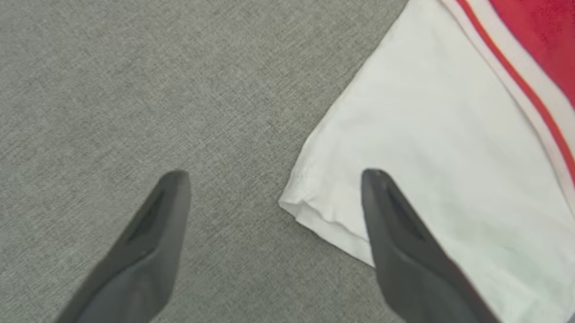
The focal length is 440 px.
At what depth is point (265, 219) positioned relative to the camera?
0.19 m

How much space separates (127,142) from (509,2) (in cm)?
18.9

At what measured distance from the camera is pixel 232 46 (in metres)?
0.21

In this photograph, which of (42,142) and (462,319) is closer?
(462,319)

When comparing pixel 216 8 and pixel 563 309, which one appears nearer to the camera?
pixel 563 309

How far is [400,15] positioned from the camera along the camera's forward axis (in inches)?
8.20

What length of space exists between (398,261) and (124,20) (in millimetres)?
190

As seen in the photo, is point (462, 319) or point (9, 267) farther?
point (9, 267)

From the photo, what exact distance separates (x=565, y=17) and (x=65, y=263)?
0.25m

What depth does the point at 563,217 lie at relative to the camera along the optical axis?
191mm

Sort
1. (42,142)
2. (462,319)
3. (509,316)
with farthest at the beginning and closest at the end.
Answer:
(42,142) → (509,316) → (462,319)

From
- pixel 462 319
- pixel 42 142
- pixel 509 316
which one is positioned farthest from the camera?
pixel 42 142

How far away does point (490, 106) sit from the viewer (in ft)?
0.65

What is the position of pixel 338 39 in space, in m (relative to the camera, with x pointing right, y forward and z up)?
(0.024, 0.208, 0.059)

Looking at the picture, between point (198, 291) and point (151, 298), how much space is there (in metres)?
0.11

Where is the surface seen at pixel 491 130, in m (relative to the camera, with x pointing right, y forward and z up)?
(0.090, 0.197, 0.014)

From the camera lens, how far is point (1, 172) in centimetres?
19.7

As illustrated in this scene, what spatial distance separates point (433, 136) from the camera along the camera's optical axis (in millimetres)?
196

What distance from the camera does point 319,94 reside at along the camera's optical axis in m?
0.20

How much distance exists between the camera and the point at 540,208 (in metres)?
0.19

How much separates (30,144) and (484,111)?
212 mm

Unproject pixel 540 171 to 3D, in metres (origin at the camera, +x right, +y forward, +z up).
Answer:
(0.109, 0.194, -0.004)

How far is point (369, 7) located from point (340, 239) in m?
0.11
